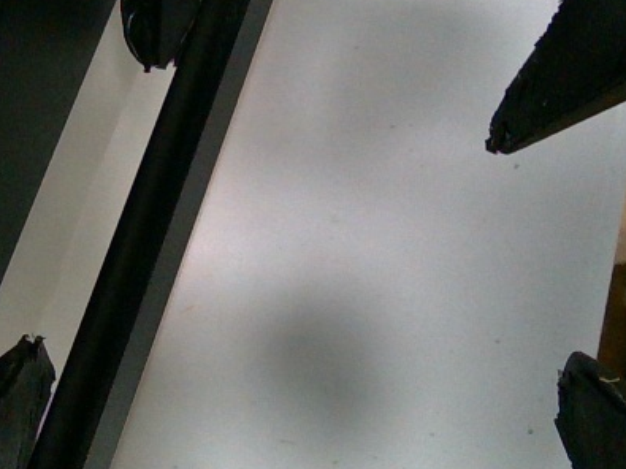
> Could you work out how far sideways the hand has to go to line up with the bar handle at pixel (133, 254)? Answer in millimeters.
left: 26 millimeters
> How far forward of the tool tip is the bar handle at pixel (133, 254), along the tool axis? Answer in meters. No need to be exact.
0.01 meters
